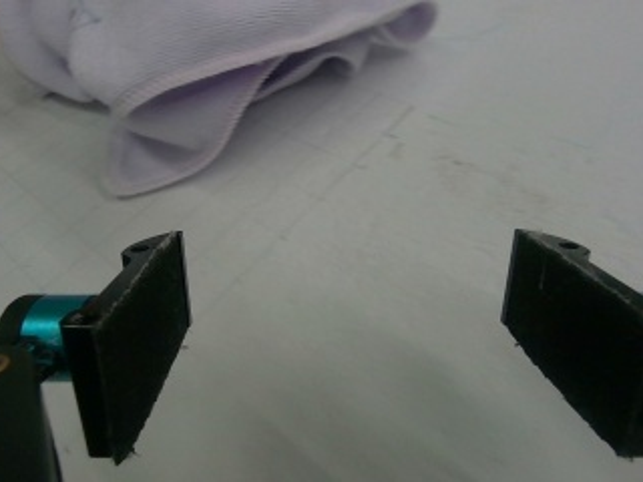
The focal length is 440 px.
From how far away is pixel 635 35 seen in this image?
0.751 feet

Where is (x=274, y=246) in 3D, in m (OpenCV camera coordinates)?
(-0.018, 0.002, 0.163)

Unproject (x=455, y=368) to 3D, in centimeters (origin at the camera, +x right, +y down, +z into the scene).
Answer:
(3.9, 3.7, 12.9)

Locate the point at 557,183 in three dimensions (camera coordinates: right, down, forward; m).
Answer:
(0.090, -0.022, 0.170)

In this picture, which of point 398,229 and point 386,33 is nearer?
point 398,229

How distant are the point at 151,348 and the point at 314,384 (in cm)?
6.1

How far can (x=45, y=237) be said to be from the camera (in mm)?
176

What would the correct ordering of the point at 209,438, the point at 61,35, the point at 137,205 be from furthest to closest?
1. the point at 61,35
2. the point at 137,205
3. the point at 209,438

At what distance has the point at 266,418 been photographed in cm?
12.4

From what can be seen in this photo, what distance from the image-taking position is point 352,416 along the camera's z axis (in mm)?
123

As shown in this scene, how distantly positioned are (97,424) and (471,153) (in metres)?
0.166

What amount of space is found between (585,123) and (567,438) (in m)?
0.135

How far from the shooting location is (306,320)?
142 millimetres

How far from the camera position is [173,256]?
9.4 centimetres

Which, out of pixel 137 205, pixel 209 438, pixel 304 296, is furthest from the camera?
pixel 137 205

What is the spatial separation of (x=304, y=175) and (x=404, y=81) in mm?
81

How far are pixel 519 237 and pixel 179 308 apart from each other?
0.075m

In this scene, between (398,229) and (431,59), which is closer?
(398,229)

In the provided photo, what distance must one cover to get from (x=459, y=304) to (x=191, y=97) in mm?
126

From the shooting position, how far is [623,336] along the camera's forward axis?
67mm

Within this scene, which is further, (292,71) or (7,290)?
(292,71)

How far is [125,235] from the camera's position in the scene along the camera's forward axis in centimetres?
17.3

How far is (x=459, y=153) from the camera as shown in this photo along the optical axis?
18.5 centimetres
